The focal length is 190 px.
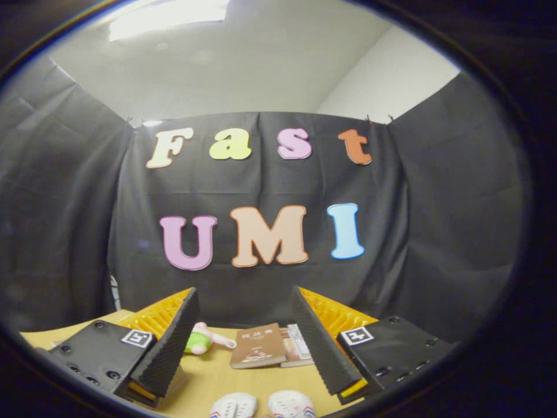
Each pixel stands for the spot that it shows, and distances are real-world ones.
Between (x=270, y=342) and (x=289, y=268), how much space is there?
1.490 ft

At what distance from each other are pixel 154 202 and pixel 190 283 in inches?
22.71

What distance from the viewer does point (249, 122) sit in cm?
116.4

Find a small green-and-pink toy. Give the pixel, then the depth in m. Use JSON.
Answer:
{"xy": [202, 339], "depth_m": 0.435}

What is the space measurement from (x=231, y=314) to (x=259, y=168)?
914 mm

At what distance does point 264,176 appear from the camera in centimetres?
104.2

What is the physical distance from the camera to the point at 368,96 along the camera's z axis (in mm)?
1590

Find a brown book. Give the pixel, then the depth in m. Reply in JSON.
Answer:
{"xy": [257, 345], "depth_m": 0.478}

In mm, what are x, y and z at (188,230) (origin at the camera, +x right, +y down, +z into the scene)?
(-471, 130, 916)

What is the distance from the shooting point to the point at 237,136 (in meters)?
1.110

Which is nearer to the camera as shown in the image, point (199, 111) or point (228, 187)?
point (228, 187)

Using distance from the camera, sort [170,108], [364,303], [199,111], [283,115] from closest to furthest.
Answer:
[364,303], [283,115], [170,108], [199,111]

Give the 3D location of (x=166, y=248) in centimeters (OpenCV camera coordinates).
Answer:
(-59.2, 24.0, 87.3)

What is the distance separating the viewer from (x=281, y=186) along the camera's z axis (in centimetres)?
102.9

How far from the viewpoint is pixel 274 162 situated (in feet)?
3.529

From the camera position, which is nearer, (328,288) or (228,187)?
(328,288)

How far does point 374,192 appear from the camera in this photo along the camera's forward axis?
105.7 centimetres

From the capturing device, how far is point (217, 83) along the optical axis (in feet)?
6.807

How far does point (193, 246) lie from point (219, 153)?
638 millimetres
